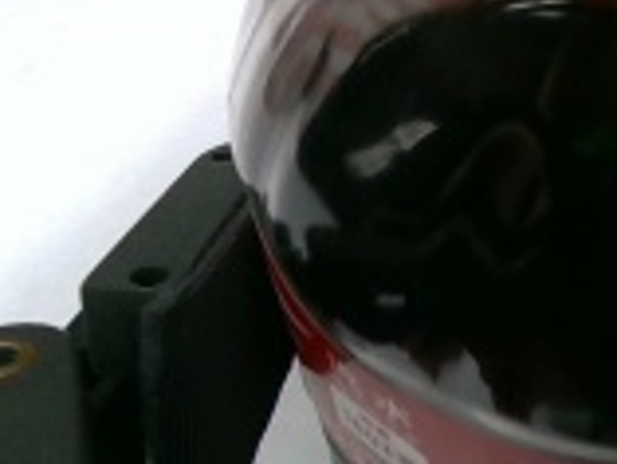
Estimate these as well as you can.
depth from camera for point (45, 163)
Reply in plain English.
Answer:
The estimated depth of point (45, 163) from the camera is 243 millimeters.
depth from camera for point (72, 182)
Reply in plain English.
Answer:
The estimated depth of point (72, 182) from the camera is 238 millimeters.
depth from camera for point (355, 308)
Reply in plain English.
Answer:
The estimated depth of point (355, 308) from the camera is 70 millimeters.
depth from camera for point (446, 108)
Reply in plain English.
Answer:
The estimated depth of point (446, 108) from the camera is 64 millimeters.
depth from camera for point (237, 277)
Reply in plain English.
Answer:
The estimated depth of point (237, 277) from the camera is 89 millimeters.
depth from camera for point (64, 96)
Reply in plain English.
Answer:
The estimated depth of point (64, 96) from the camera is 256 millimeters.
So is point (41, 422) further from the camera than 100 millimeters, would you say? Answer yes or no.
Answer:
No.
